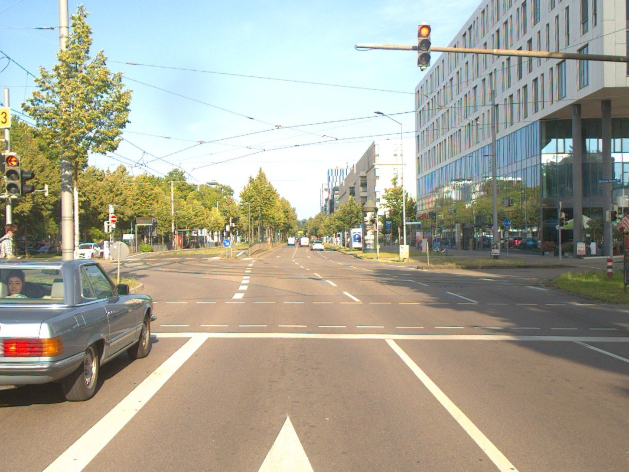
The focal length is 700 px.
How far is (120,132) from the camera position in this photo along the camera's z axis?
18.4 metres

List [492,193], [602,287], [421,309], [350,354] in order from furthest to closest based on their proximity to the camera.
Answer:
[492,193] → [602,287] → [421,309] → [350,354]

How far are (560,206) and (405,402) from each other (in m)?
42.8

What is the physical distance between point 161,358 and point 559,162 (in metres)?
53.8

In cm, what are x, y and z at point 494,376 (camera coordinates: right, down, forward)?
(209, 156, 813)

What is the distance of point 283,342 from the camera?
34.9 ft

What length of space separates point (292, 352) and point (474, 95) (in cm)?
7454

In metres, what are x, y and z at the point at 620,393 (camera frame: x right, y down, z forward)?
(3.17, 1.55, 7.27)

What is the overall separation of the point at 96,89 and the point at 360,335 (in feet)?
35.4

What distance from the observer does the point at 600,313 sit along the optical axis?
15.1 meters

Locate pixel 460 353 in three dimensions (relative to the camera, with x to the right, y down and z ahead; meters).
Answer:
(2.03, 1.56, 9.76)

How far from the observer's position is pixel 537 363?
910 cm

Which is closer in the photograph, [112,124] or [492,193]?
[112,124]

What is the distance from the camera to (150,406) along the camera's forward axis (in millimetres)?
6582

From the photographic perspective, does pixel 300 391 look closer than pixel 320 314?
Yes

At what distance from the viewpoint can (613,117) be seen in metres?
58.0

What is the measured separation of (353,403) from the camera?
21.9ft

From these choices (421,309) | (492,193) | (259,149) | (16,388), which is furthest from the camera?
(492,193)

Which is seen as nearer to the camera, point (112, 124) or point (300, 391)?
point (300, 391)

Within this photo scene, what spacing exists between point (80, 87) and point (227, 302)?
6400 mm

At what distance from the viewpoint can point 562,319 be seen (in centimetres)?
1402

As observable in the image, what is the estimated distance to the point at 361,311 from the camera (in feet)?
49.9

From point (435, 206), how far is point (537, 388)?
206 feet
